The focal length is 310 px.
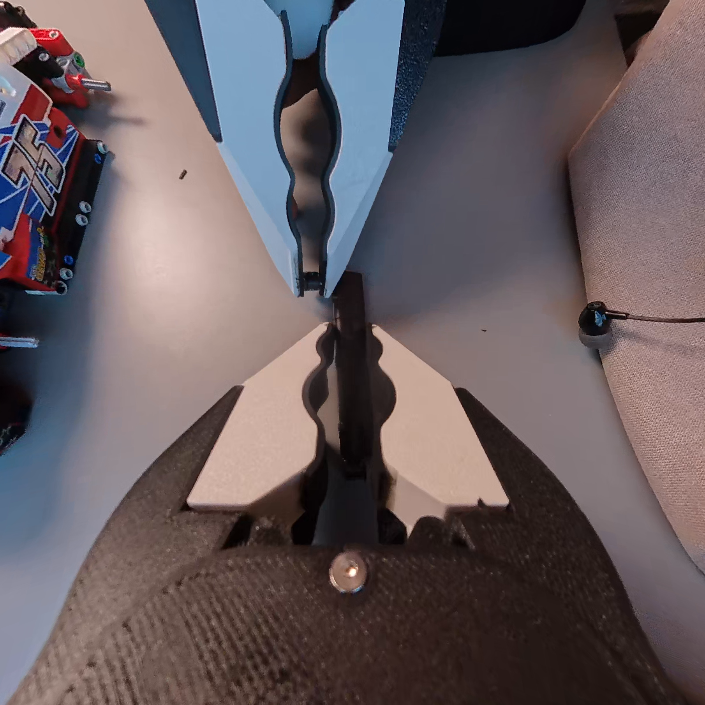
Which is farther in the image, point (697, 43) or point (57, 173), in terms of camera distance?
point (57, 173)

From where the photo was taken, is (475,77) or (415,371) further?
(475,77)

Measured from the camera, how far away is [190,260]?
17.0cm

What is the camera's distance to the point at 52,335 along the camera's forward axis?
15.9 centimetres

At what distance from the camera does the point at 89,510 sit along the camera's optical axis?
0.457 feet

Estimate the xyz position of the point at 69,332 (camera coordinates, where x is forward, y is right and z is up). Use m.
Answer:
(0.160, -0.144, 0.010)

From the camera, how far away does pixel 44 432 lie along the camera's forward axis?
14.8 centimetres

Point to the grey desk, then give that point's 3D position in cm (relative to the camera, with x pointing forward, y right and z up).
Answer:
[159, 347], at (15.8, -9.7, 0.2)

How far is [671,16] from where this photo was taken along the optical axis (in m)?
0.130

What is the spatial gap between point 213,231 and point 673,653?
0.283 meters

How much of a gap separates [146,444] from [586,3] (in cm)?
38.0

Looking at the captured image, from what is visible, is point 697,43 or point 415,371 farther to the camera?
point 697,43

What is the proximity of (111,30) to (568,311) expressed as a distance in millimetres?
335

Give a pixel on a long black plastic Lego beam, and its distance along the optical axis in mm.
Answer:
(351, 371), 147 mm

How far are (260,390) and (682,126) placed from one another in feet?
0.639

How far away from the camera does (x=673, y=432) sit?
0.127m

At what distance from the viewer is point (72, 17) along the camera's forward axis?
0.214m

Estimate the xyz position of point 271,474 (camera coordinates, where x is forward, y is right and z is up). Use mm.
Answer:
(69, -18, -27)

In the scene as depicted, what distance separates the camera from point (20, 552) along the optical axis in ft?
0.442
